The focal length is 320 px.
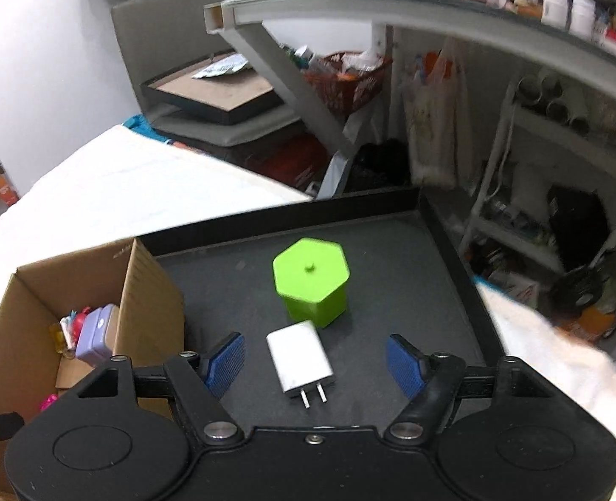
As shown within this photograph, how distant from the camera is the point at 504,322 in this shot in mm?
208

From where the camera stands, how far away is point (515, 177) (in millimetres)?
536

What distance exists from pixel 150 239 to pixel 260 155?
370 millimetres

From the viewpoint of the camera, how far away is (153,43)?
632 mm

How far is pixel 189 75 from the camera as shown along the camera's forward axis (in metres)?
0.682

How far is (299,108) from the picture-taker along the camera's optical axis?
48.6cm

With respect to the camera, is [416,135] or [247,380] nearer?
[247,380]

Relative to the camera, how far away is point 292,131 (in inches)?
23.10

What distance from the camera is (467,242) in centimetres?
61.0

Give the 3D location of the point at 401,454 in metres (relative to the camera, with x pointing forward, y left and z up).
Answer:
(0.048, -0.017, -0.038)

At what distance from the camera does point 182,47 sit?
69.5cm

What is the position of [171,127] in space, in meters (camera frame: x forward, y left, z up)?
(0.614, 0.300, 0.272)

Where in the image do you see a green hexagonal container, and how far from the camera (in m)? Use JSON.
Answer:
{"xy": [312, 286], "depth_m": 0.208}

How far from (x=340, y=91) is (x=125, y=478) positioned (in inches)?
21.80

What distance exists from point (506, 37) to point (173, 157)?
0.447m

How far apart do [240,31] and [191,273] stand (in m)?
0.290

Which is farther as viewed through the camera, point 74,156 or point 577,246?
point 74,156

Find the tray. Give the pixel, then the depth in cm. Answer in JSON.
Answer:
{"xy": [404, 287], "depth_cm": 25.0}

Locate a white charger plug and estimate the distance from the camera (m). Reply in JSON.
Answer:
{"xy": [301, 363], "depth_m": 0.200}
